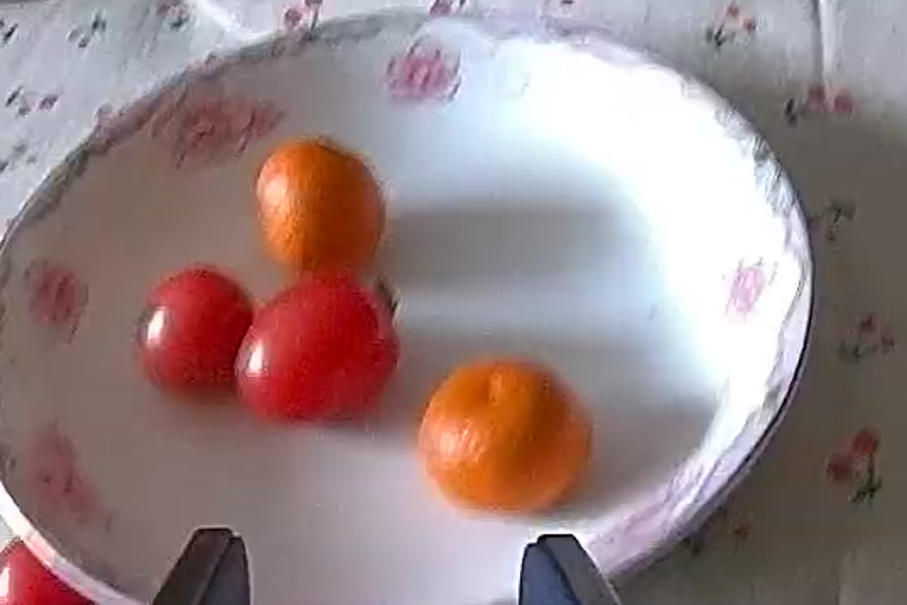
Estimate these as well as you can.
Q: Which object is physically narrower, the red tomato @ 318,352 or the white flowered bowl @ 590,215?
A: The red tomato
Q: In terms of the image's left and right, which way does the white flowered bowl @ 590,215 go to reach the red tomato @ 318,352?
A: Left
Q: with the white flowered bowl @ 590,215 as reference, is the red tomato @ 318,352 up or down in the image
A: Down
